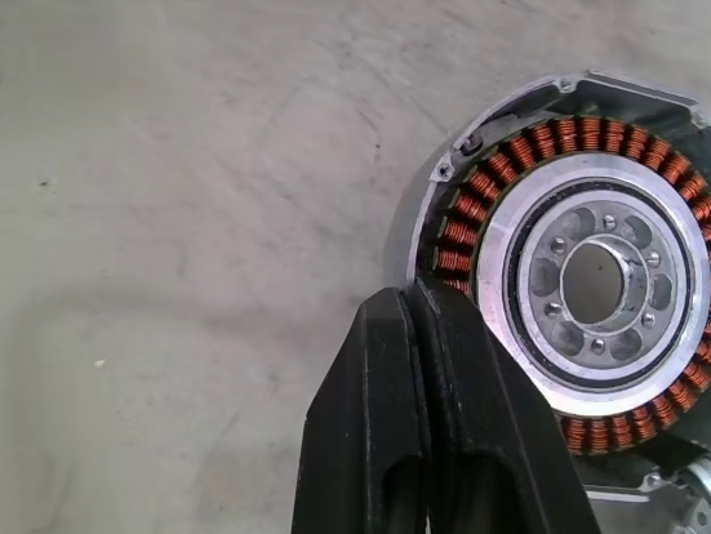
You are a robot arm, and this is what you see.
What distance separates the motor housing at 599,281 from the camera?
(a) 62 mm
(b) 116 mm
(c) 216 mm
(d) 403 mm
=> b
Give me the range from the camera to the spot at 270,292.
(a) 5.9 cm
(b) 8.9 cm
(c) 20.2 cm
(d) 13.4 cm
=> d
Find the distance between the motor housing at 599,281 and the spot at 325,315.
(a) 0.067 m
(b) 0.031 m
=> a
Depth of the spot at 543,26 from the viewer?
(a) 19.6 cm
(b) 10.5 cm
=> a
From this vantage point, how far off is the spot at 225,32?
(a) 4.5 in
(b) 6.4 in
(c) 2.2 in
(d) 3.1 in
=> b
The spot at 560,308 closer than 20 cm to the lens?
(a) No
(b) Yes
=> b
